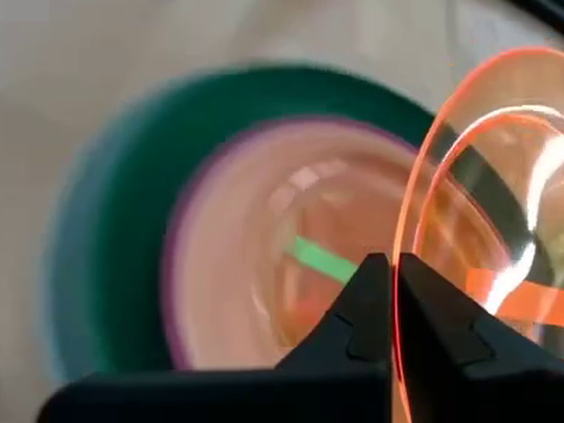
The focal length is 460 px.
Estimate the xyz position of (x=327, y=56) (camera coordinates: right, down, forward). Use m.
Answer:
(0.034, -0.114, 0.337)

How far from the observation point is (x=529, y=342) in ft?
0.20

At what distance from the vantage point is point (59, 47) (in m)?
0.25

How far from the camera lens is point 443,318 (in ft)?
0.23

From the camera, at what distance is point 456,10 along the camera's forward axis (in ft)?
1.51

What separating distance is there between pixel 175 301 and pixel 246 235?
0.144 ft

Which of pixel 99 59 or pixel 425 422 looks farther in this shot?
pixel 99 59

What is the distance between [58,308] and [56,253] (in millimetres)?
25

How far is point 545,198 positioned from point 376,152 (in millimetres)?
112

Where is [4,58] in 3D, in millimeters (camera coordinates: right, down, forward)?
(-132, -74, 237)

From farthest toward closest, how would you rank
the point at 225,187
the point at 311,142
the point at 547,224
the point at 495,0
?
the point at 495,0 > the point at 311,142 > the point at 225,187 > the point at 547,224

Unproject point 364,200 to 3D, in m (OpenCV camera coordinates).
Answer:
(0.044, -0.006, 0.239)

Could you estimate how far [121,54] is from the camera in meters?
0.27

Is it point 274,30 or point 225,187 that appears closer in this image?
point 225,187

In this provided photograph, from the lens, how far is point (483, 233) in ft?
0.45

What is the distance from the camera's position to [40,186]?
0.698 ft

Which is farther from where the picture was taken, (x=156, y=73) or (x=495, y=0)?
(x=495, y=0)

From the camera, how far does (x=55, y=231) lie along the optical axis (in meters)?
0.20

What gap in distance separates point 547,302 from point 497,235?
0.03 meters

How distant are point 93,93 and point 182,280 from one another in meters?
0.12

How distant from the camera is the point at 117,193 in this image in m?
0.18

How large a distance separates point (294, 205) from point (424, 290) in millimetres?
141

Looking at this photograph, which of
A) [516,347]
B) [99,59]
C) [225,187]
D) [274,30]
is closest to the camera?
[516,347]
